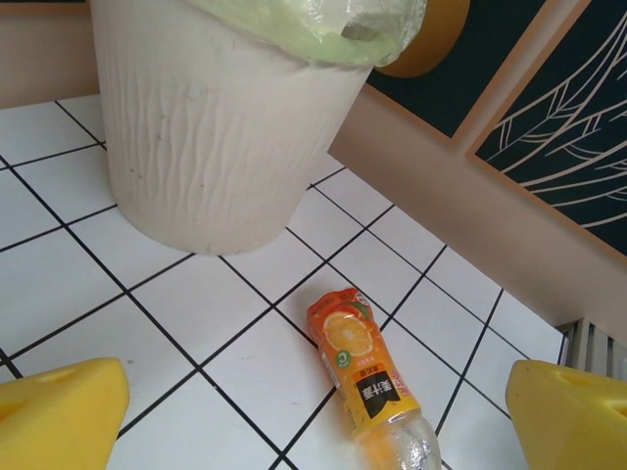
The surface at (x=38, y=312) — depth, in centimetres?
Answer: 32.0 centimetres, roughly.
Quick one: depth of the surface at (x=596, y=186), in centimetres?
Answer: I'd say 50.2 centimetres.
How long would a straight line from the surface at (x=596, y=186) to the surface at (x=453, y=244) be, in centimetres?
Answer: About 21.6 centimetres apart.
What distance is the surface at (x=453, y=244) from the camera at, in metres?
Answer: Looks like 0.653 metres.
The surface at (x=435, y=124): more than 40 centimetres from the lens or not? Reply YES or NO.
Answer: YES.
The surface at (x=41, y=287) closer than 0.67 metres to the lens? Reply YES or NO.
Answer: YES.
